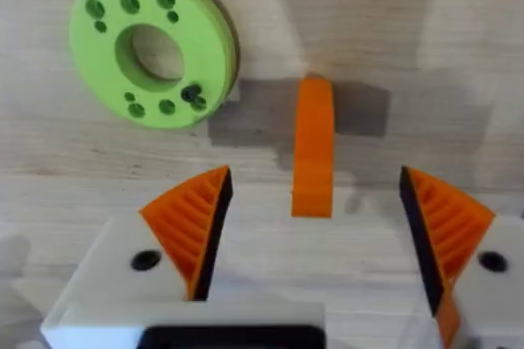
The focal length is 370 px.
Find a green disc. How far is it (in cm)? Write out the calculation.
Pixel: (160, 102)
Opposite edges: (74, 58), (236, 58)
Size in the image = 236 - 74 = 162 px
True size ≈ 8.9 cm
Depth = focal length × true size / size in the image = 370 × 8.9 / 162 = 20.3 cm
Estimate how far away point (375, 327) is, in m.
0.365
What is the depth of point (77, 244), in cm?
30.4
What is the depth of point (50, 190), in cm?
27.5
